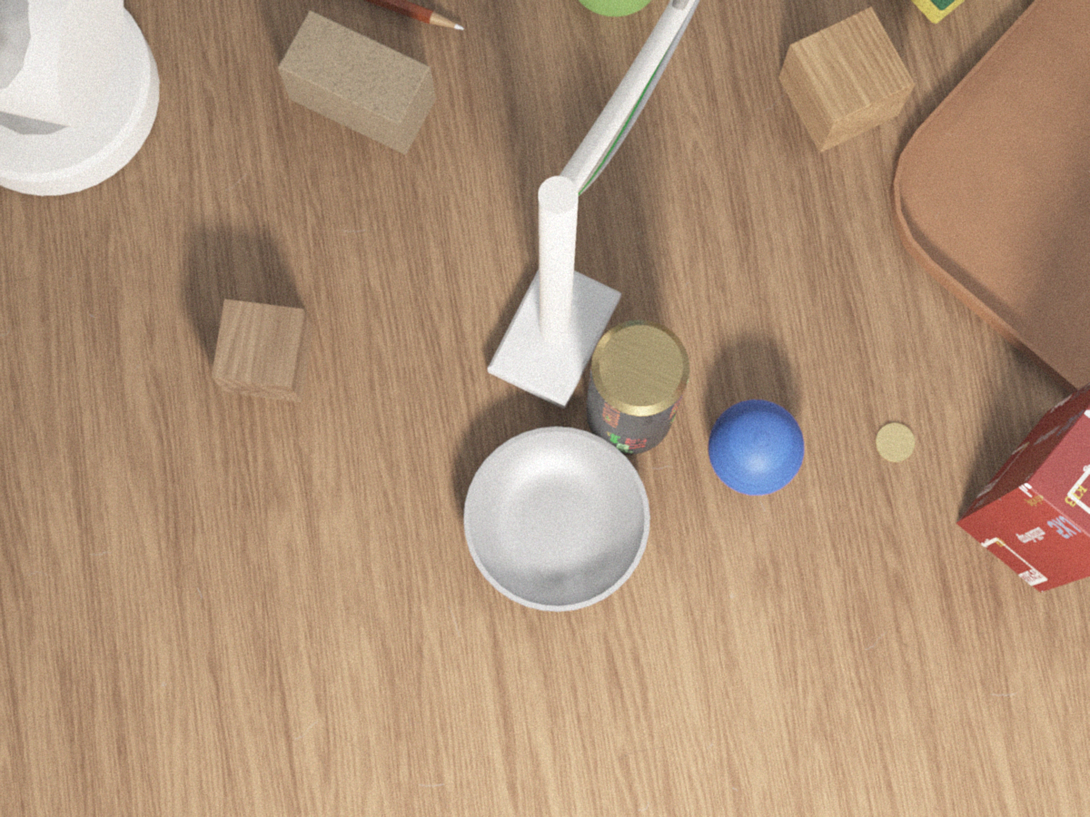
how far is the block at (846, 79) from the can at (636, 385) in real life 25.5cm
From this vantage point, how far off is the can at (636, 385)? 95.4cm
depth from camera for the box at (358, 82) 106.9cm
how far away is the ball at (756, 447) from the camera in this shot 102.7cm
